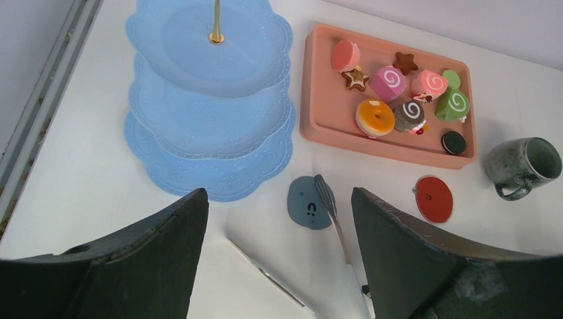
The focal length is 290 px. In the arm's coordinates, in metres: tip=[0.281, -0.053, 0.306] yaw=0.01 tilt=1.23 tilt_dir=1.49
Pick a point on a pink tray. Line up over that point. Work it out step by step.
Pink tray: pixel (329, 102)
Going straight down, the gripper lands at: (236, 238)
Offset right in the image ≈ 0.154 m
Offset up in the image ≈ 0.235 m
Image right, in the arm's axes = (cos(yaw), sin(yaw)) = (cos(0.01), sin(0.01)) = (1.000, 0.010)
Image up, in the arm's axes = (-sin(yaw), cos(yaw)) = (-0.010, 1.000)
Move = offset right × image right + offset up × image up = 0.154 × (1.000, 0.010) + 0.235 × (-0.010, 1.000) = (0.152, 0.237) m
Target = tip + move = (0.281, -0.053) + (0.152, 0.237) = (0.433, 0.184) m
Length of the move = √(0.152² + 0.237²) = 0.282 m
Lined up to begin with (within 0.02 m)? 0.282 ≥ 0.02, so no
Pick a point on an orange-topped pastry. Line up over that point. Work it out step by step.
Orange-topped pastry: pixel (374, 112)
Going straight down, the gripper lands at: (236, 238)
Offset right in the image ≈ 0.221 m
Offset up in the image ≈ 0.206 m
Image right, in the arm's axes = (cos(yaw), sin(yaw)) = (cos(0.01), sin(0.01)) = (1.000, 0.010)
Image up, in the arm's axes = (-sin(yaw), cos(yaw)) = (-0.010, 1.000)
Move = offset right × image right + offset up × image up = 0.221 × (1.000, 0.010) + 0.206 × (-0.010, 1.000) = (0.219, 0.208) m
Target = tip + move = (0.281, -0.053) + (0.219, 0.208) = (0.500, 0.155) m
Length of the move = √(0.219² + 0.208²) = 0.302 m
Lined up to begin with (within 0.02 m)? 0.302 ≥ 0.02, so no
